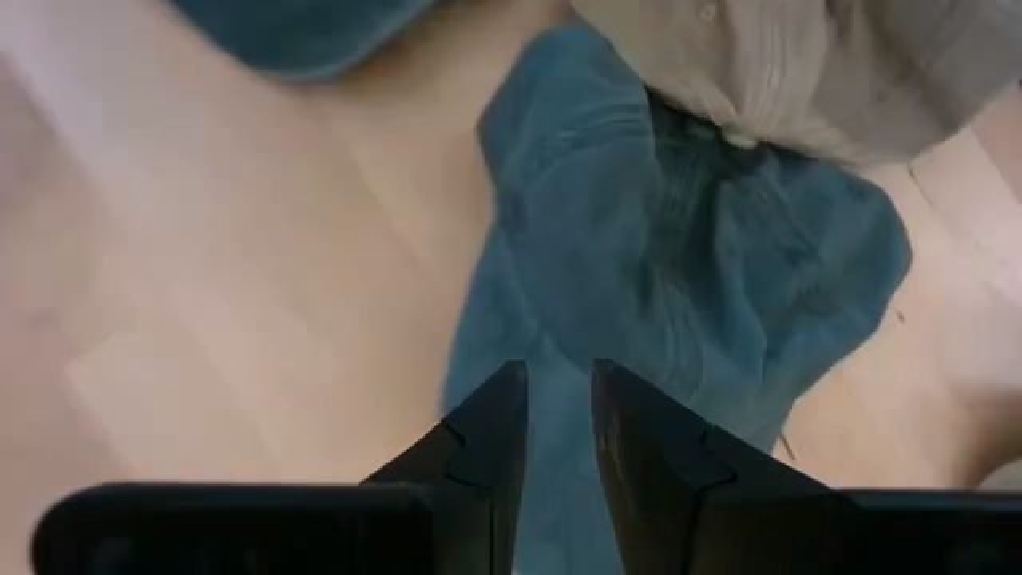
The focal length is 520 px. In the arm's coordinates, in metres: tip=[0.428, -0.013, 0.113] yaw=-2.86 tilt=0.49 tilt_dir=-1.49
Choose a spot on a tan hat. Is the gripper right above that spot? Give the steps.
Tan hat: at (850, 80)
Going straight down, the gripper lands at: (512, 372)
Gap right in the picture ~ 0.165 m
Gap up in the picture ~ 0.140 m
Picture right, in the arm's axes = (cos(yaw), sin(yaw)) = (cos(-2.86), sin(-2.86)) = (-0.961, -0.278)
Picture up, in the arm's axes = (-sin(yaw), cos(yaw)) = (0.278, -0.961)
Move = gap right * picture right + gap up * picture up = 0.165 * (-0.961, -0.278) + 0.140 * (0.278, -0.961) = (-0.120, -0.180) m
Goal = tip + move = (0.428, -0.013) + (-0.120, -0.180) = (0.308, -0.193) m
Distance to move = sqrt((-0.120)**2 + (-0.180)**2) = 0.216 m
Lined up (within 0.02 m)? 0.216 >= 0.02, so no
